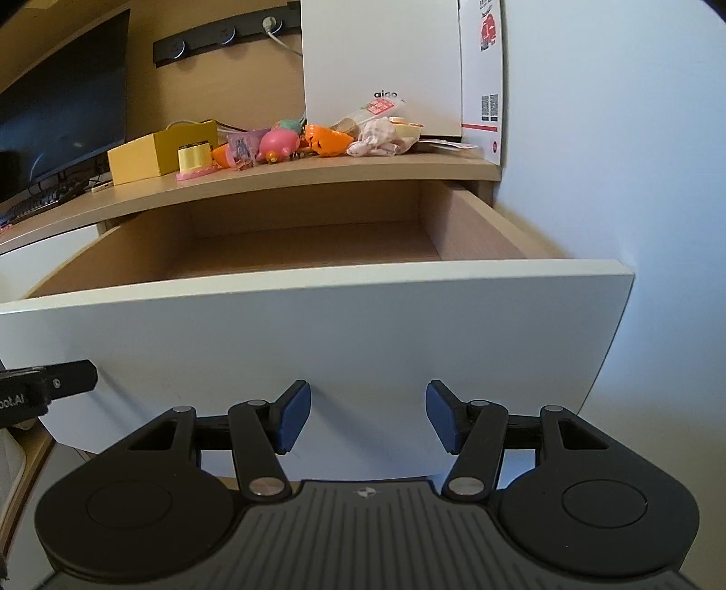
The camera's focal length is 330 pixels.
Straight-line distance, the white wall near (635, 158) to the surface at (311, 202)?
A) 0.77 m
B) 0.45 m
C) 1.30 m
B

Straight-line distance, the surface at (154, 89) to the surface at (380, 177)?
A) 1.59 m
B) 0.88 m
B

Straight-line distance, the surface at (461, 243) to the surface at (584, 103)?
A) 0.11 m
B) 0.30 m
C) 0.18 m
C

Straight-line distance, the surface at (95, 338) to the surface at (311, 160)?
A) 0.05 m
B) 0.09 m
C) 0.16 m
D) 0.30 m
D

